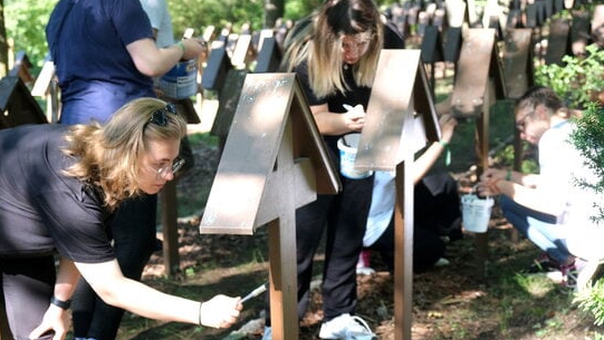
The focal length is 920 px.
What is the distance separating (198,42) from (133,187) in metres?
1.83

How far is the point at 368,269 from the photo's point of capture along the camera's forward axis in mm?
5555

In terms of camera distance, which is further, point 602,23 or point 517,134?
point 602,23

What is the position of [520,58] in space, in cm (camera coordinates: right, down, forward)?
(145, -74, 619)

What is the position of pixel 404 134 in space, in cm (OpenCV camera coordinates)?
(42, -15, 382)

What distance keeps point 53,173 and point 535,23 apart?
9.55 meters

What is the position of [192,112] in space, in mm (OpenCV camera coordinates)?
(-674, -358, 5662)

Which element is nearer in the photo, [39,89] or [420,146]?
[420,146]

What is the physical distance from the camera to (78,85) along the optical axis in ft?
12.7

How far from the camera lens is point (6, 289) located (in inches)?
117

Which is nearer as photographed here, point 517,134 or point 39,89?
point 517,134

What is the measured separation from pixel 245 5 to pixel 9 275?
30521 mm

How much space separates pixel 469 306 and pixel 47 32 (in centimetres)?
260

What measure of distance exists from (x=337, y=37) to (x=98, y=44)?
3.30 feet

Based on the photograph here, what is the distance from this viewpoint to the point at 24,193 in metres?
2.73

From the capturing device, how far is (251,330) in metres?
4.53

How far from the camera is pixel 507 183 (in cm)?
490

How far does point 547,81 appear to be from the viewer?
7834 millimetres

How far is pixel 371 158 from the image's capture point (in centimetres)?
351

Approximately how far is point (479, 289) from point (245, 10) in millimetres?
28067

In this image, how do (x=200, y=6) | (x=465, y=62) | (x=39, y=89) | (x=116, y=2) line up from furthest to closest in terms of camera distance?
(x=200, y=6), (x=39, y=89), (x=465, y=62), (x=116, y=2)

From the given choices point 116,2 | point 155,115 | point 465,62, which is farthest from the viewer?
point 465,62

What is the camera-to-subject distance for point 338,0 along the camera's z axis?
3.92 m
